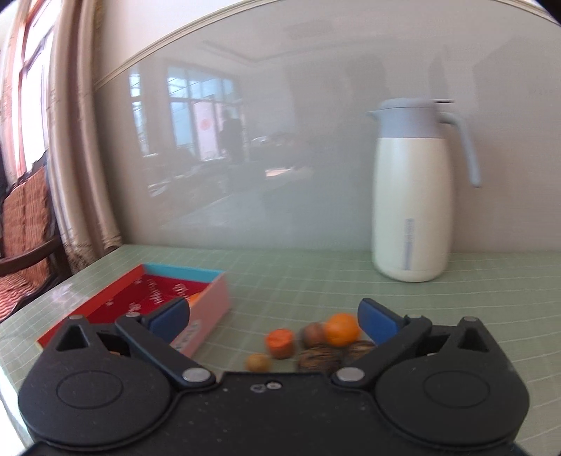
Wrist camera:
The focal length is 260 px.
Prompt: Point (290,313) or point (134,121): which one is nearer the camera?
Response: point (290,313)

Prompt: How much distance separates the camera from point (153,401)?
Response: 4.4 centimetres

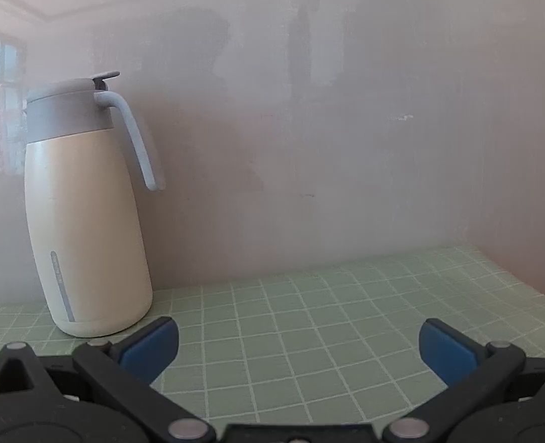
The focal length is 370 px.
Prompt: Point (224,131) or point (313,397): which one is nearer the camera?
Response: point (313,397)

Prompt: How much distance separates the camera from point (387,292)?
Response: 41.7 centimetres

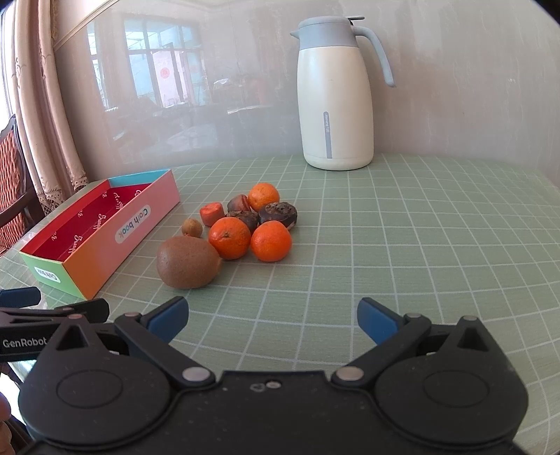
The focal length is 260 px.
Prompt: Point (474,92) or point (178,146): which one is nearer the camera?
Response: point (474,92)

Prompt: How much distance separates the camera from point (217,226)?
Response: 25.4 centimetres

